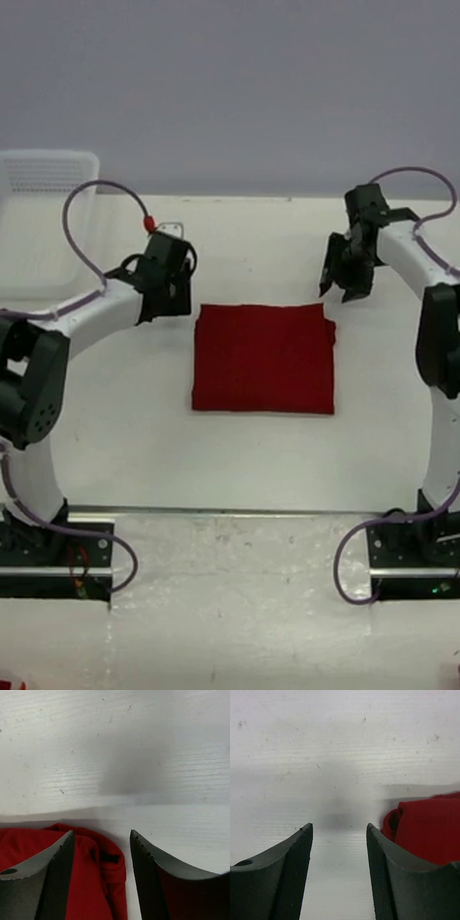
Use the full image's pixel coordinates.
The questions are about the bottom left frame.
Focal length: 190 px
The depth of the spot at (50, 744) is 155 mm.
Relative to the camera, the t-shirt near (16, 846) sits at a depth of 181 mm.
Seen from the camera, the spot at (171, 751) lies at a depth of 142 mm.
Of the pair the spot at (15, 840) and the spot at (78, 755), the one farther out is the spot at (15, 840).
